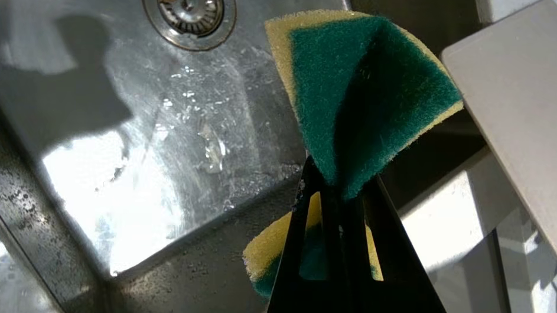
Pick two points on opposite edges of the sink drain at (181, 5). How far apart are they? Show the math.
Actual size ≈ 11.1 cm
Edge pixels: (145, 5), (234, 5)
Size in pixels = 234 - 145 = 89 px
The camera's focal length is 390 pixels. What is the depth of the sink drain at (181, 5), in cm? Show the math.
Depth = focal length * actual size / size in pixels = 390 * 11.1 / 89 = 48.6 cm
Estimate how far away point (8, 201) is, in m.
0.259
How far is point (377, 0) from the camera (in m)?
0.548
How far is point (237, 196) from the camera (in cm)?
52.1
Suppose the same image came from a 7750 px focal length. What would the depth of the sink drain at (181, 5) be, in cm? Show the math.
Depth = focal length * actual size / size in pixels = 7750 * 11.1 / 89 = 966.6 cm
